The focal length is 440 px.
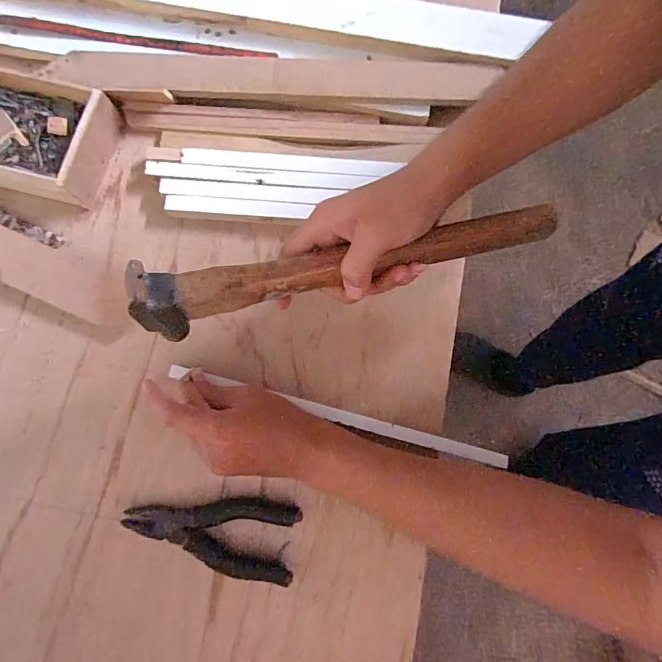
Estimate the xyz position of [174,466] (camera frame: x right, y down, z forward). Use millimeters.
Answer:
(-138, 116, 382)

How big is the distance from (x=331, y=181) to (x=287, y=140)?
6.9 centimetres

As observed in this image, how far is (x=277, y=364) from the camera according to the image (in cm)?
41.2

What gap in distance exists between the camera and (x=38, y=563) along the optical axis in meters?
0.365

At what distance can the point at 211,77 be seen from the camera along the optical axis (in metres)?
0.433

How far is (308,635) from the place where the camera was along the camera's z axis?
1.211 ft

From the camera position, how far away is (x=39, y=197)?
43.1 cm

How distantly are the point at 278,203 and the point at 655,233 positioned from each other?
1.249 meters

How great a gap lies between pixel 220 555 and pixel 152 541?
60 mm

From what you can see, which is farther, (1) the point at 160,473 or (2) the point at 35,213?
(2) the point at 35,213

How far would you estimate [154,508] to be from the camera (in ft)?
1.229

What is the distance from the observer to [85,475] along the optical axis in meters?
0.383

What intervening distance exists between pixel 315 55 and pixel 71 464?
1.496 feet

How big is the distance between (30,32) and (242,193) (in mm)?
296

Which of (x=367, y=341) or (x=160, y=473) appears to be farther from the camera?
(x=367, y=341)

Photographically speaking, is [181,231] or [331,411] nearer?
[331,411]

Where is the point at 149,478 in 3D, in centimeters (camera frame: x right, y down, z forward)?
(-15.9, 12.6, 38.1)

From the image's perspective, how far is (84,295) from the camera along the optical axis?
40.2 centimetres

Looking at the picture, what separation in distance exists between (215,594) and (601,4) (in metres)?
0.537

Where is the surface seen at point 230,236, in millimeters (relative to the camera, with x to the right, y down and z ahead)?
(-101, -96, 431)

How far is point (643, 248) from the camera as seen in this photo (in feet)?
3.998
